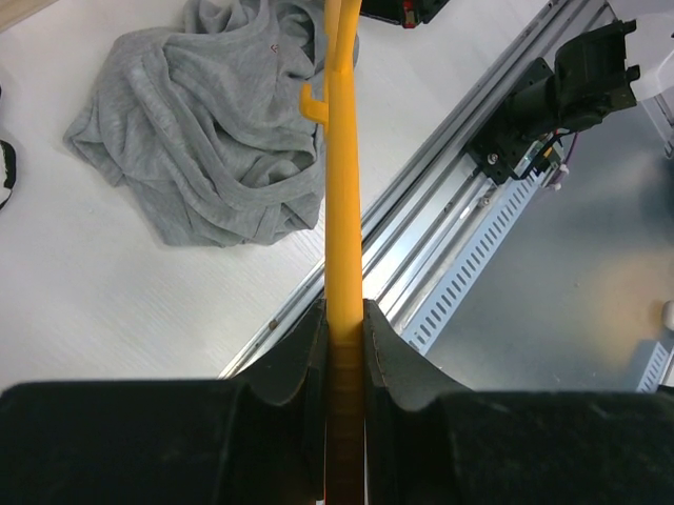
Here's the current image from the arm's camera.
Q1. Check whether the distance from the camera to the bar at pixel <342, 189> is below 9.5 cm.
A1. No.

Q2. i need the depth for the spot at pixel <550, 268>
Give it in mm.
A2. 547 mm.

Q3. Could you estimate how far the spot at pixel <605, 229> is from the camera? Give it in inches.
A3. 23.8 in.

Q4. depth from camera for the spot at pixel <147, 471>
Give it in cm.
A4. 3.0 cm.

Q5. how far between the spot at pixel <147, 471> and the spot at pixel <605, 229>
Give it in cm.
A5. 70.5 cm.

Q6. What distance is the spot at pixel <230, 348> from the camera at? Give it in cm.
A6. 36.2 cm.

